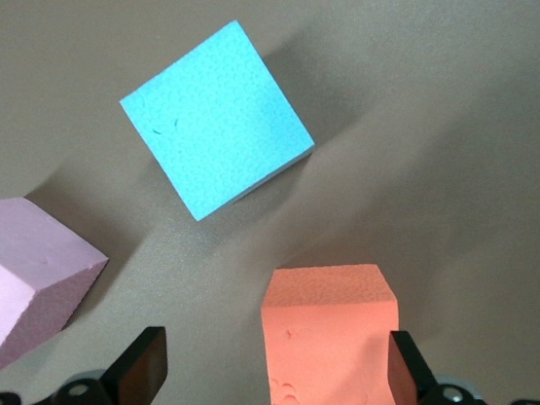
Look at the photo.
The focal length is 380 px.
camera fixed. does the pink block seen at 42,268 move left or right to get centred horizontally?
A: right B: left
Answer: A
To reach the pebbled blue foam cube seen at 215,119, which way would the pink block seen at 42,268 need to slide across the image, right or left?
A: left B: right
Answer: B
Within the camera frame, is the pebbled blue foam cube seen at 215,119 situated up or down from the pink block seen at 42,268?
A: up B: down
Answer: A
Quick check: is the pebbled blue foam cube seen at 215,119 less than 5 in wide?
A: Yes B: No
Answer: A
